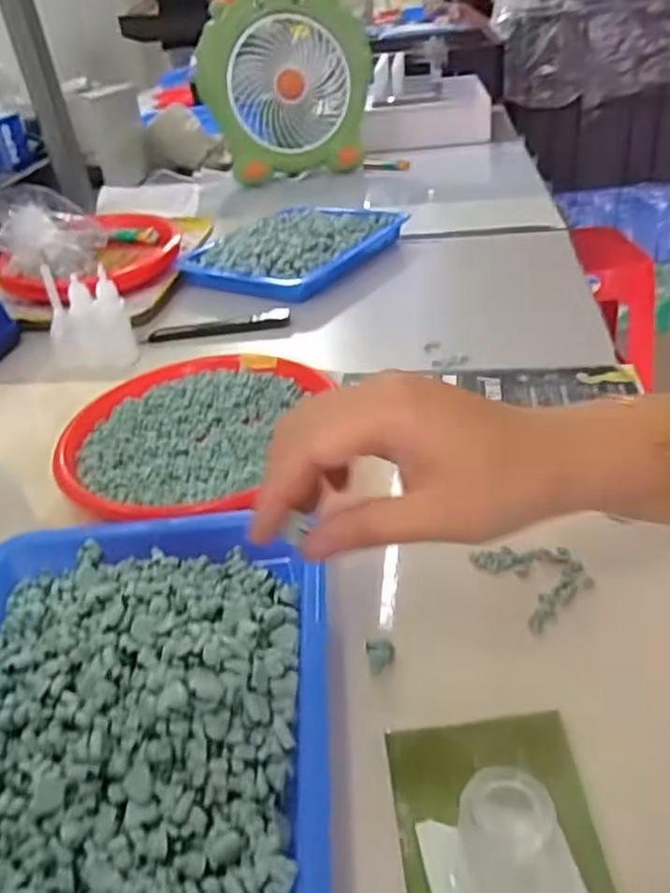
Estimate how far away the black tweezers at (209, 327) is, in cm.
61.6
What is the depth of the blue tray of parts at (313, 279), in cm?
73.0
